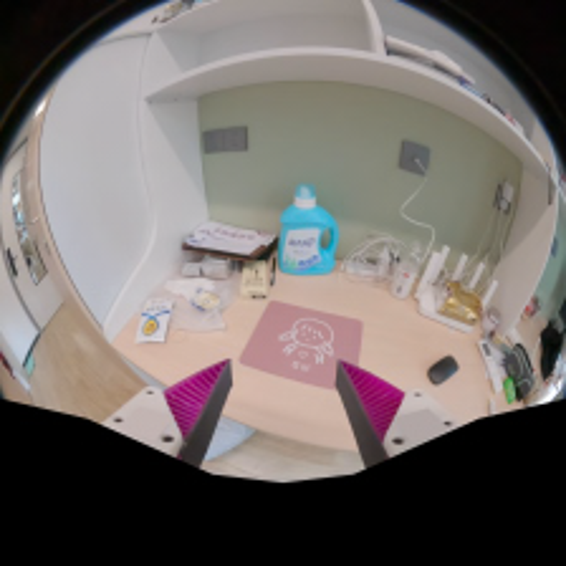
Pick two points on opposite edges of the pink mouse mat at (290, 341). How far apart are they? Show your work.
Real span ≈ 26.2 cm
Endpoints: (252, 332), (358, 358)
Span in the image = sqrt((358 - 252)^2 + (358 - 332)^2) = 109 px
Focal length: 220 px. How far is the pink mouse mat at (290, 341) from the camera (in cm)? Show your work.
Depth = focal length * real span / span in the image = 220 * 26.2 / 109 = 52.9 cm
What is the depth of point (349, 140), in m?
0.510
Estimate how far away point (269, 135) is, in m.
0.566
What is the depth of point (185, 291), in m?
0.618
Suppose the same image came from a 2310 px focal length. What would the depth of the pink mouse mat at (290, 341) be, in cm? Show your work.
Depth = focal length * real span / span in the image = 2310 * 26.2 / 109 = 555.2 cm
